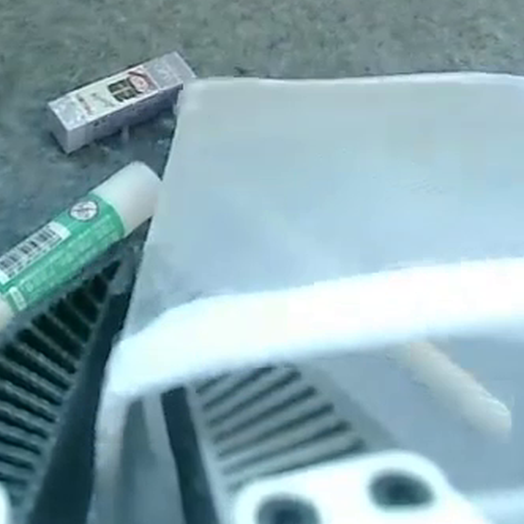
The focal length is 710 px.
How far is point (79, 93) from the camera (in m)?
0.270
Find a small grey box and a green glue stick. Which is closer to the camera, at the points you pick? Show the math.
Small grey box: pixel (122, 100), depth ≈ 27.2 cm
Green glue stick: pixel (57, 250), depth ≈ 23.0 cm
Compare the depths: 23.0 < 27.2
Closer to the camera: green glue stick
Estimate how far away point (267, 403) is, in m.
0.094
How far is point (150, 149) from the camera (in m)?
0.278
